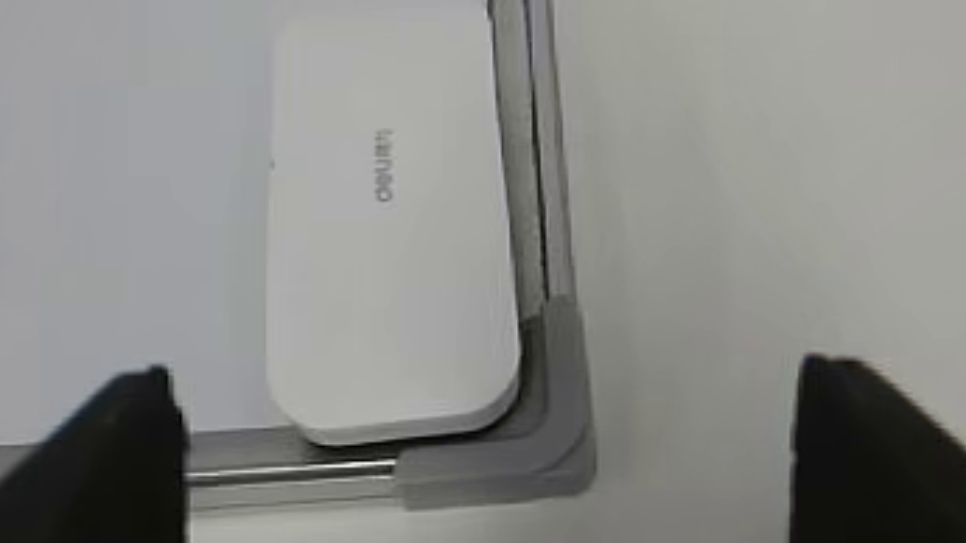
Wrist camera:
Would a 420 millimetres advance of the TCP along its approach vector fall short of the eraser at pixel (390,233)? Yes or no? no
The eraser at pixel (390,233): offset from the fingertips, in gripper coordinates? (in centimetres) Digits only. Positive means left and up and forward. (+1.9, -8.5, +21.1)
